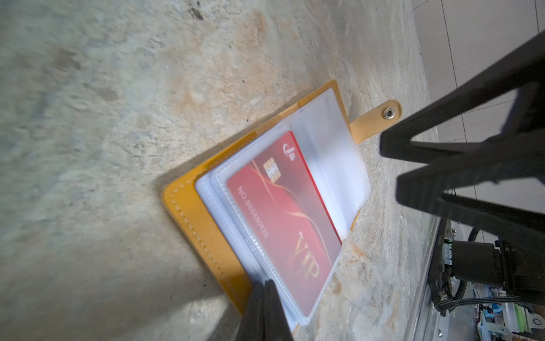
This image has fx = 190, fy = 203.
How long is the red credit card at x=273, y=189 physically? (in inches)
Roughly 3.3 in at its longest.
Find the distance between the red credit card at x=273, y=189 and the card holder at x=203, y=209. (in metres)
Somewhere around 0.036 m.
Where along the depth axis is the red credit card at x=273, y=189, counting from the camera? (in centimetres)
Estimated at 9.9 cm.
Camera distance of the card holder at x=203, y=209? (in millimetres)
Depth: 81 mm.
